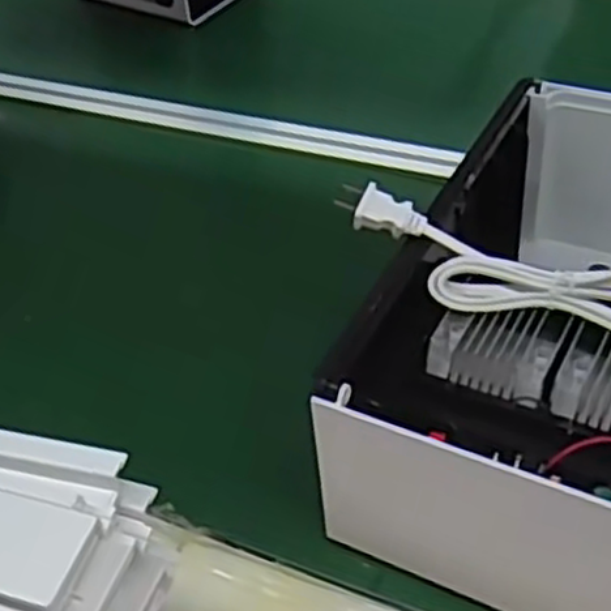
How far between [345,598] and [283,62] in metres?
0.809

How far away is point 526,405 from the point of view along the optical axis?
19.75 inches

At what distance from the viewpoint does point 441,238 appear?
548 mm

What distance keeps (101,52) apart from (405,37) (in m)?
0.409

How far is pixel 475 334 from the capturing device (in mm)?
532

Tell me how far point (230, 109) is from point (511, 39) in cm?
35.9

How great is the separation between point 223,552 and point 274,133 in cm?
63.9

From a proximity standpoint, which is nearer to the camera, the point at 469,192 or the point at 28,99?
the point at 469,192

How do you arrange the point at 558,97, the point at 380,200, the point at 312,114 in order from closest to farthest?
1. the point at 380,200
2. the point at 558,97
3. the point at 312,114

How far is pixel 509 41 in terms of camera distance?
1.093m

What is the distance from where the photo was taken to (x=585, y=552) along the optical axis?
49.6 cm

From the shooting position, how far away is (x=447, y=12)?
1.115 meters

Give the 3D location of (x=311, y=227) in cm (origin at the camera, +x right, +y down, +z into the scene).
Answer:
(0.6, -8.3, 97.0)

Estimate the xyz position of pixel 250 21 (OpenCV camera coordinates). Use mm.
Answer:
(-71, -363, 1155)

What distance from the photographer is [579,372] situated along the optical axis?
50.9 centimetres

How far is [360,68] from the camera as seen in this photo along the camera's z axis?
116.0 centimetres

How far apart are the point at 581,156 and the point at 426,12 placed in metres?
0.482

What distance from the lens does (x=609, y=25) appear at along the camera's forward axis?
1026 mm

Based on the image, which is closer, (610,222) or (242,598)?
(242,598)

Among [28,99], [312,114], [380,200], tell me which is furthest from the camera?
[312,114]

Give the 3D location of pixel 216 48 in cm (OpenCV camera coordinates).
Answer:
(-11.4, -32.7, 115.3)

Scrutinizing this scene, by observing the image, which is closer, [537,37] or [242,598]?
[242,598]

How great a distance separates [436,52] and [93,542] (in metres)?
0.886
